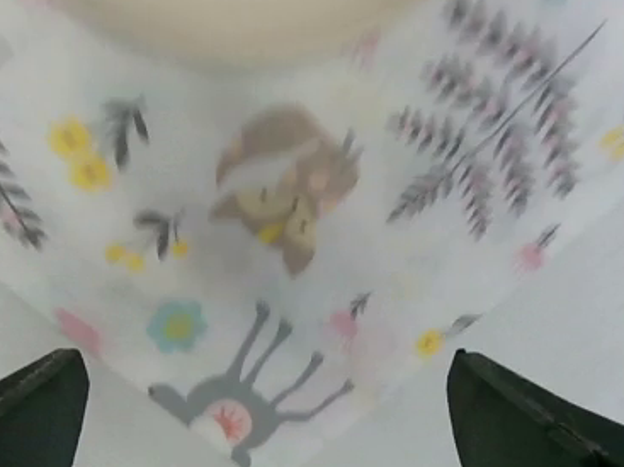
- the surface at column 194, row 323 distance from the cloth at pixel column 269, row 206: 6 centimetres.
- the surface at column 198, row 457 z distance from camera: 32 centimetres.
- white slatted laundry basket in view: No.
